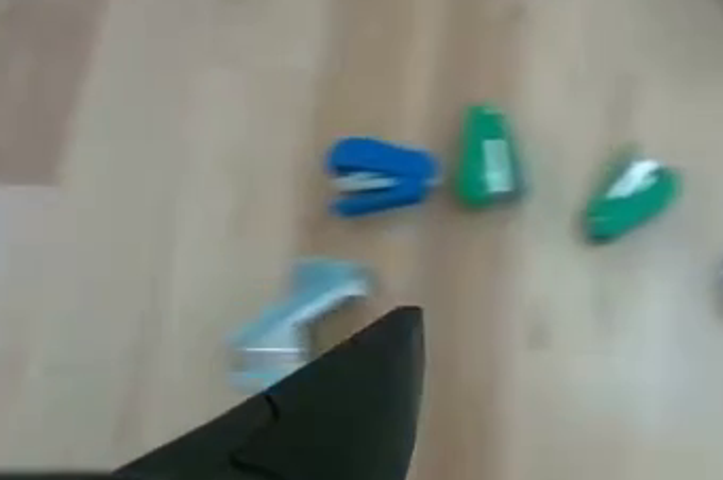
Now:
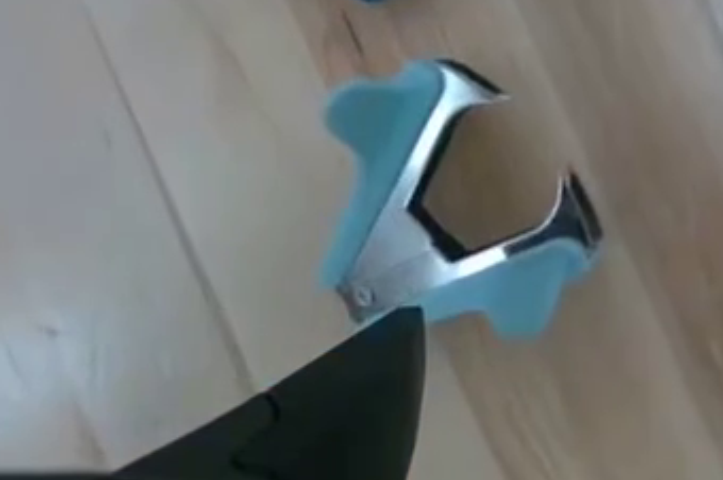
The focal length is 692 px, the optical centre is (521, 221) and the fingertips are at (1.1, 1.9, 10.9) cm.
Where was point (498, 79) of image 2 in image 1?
[381, 289]
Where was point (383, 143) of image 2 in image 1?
[304, 288]
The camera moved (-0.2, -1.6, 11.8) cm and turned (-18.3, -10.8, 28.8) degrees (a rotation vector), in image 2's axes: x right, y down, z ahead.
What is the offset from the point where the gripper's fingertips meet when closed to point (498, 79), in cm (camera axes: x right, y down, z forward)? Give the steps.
In image 1: (381, 289)
Lens distortion: small, but there's too little parallax to triangulate reliably
Estimated depth ≈ 14.0 cm
Right of the camera = (x - centre x) × depth / focal length = (498 - 521) × 14.0 / 692 = -0.5 cm
Down from the camera = (y - centre y) × depth / focal length = (79 - 221) × 14.0 / 692 = -2.9 cm
From the fingertips = (right, down, depth) - fingertips = (-0.5, -2.9, 14.0) - (1.1, 1.9, 10.9) = (-1.6, -4.8, 3.1) cm
Between the fingers? no
